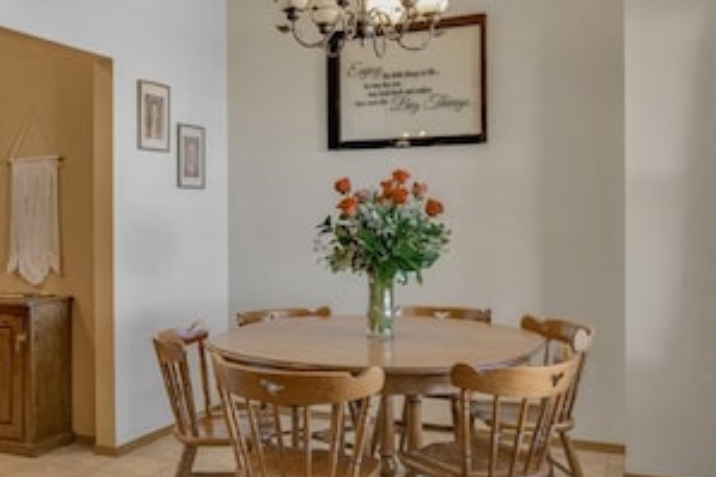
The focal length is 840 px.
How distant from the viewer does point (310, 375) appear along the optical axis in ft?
7.99

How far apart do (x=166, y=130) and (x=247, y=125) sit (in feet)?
2.43

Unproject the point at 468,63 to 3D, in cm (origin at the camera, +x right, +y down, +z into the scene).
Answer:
(61, -99, 488)

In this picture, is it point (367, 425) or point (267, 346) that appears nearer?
point (367, 425)

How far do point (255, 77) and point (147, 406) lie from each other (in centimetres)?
215

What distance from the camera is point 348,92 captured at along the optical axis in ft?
16.7

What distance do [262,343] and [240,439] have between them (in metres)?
0.55

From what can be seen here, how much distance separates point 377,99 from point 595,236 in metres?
1.45

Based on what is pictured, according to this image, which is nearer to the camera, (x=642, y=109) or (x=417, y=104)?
(x=642, y=109)

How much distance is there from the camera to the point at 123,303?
4.41m

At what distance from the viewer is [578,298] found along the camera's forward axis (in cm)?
475

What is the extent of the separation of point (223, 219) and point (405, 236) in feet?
7.64

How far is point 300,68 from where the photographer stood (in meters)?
5.22

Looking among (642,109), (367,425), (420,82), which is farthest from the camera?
(420,82)

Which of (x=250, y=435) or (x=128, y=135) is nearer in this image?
(x=250, y=435)

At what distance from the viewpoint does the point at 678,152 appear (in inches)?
159

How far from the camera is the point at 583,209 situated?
4718mm

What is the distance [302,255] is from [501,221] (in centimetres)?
122

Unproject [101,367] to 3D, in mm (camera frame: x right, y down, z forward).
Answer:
(-1383, 697, 4407)

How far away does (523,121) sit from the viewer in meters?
4.80

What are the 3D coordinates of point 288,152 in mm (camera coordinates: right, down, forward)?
(-446, -541, 5252)

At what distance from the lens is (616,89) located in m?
4.65

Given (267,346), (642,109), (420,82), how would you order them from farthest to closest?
(420,82), (642,109), (267,346)
